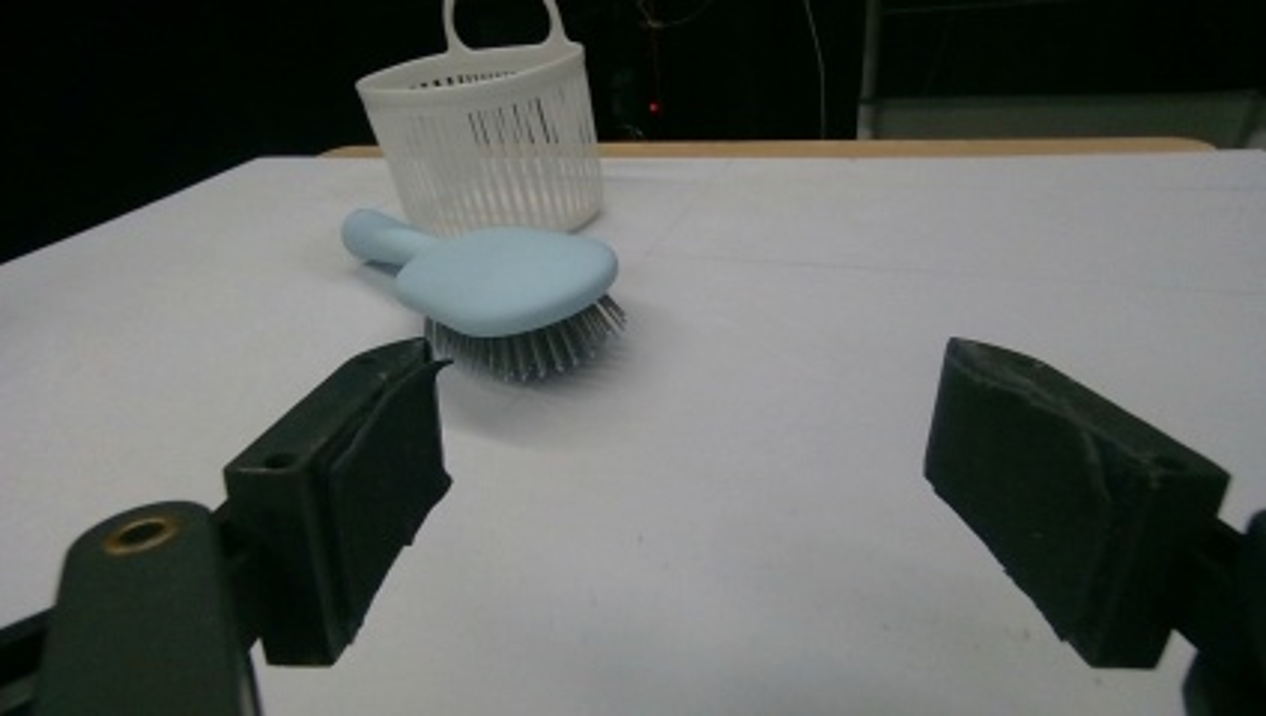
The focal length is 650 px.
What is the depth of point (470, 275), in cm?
25.1
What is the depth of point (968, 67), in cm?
140.3
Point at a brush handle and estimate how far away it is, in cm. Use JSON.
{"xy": [380, 240], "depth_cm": 34.8}
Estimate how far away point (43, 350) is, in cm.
35.5
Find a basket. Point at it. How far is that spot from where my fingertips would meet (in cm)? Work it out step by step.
Where the fingertips would meet: at (683, 395), depth: about 11.2 cm
Basket: at (482, 111), depth: about 31.8 cm
Ahead = object depth - fingertip depth = 31.8 - 11.2 = 20.6 cm
Right of the fingertips: about -8.2 cm
Down from the fingertips: about -12.7 cm
Straight-line distance = sqrt(ahead^2 + right^2 + down^2) = sqrt(20.6^2 + (-8.2)^2 + (-12.7)^2) = 25.6 cm
